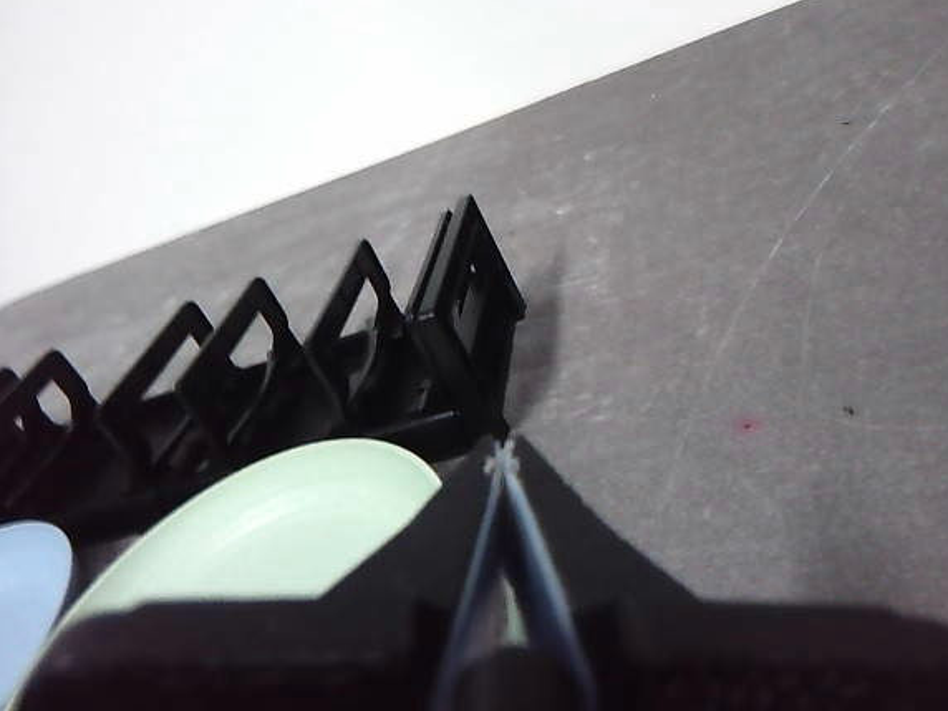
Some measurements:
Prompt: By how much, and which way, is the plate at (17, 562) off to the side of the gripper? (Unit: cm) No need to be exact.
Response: left 27 centimeters

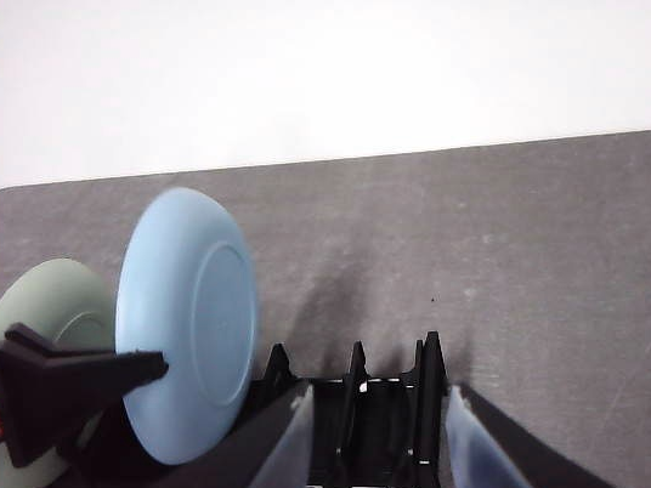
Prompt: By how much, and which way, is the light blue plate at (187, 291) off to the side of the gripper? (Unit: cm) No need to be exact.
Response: left 12 centimeters

